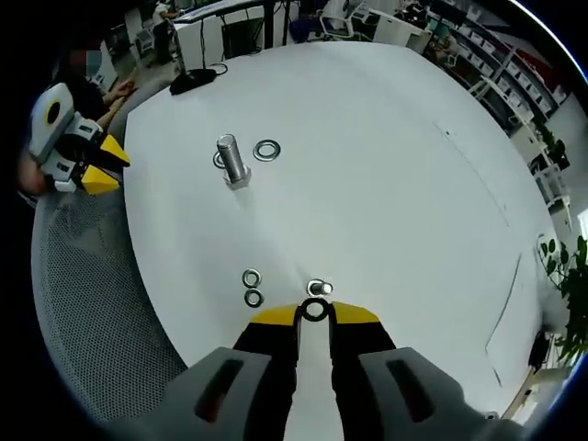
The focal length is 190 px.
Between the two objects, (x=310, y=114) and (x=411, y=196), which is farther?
(x=310, y=114)

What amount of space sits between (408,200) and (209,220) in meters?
0.255

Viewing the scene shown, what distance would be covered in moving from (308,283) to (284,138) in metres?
0.193

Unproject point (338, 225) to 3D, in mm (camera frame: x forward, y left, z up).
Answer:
(216, -35, -7)

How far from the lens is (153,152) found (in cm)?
23.2

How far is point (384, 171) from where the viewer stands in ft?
0.822

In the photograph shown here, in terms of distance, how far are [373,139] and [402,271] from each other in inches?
7.83

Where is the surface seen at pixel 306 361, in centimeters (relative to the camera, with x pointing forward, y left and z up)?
(16.0, 0.1, -14.6)

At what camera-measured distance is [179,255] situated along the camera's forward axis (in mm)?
185

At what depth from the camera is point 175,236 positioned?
0.192m

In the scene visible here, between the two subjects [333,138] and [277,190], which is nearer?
[277,190]

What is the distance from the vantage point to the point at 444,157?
283 millimetres

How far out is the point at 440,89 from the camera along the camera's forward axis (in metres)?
0.419

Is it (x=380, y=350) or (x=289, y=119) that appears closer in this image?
(x=380, y=350)

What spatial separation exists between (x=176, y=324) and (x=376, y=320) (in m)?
0.206

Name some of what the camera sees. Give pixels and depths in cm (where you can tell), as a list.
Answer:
- thin threaded stud (319, 288): 18.9 cm
- larger bolt (231, 160): 18.1 cm
- small washer (313, 310)

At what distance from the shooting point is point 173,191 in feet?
0.694

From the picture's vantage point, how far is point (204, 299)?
172 mm
